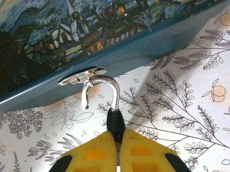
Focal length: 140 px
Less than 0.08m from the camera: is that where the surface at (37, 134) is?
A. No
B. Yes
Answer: A
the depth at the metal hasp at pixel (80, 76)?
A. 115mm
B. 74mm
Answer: B
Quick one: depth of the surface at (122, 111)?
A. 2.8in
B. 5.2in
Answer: B
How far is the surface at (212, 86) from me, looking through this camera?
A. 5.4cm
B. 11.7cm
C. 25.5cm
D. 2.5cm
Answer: B
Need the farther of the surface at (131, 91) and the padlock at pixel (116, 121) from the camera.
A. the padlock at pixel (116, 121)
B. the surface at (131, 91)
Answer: B
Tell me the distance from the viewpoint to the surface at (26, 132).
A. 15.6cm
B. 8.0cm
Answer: A
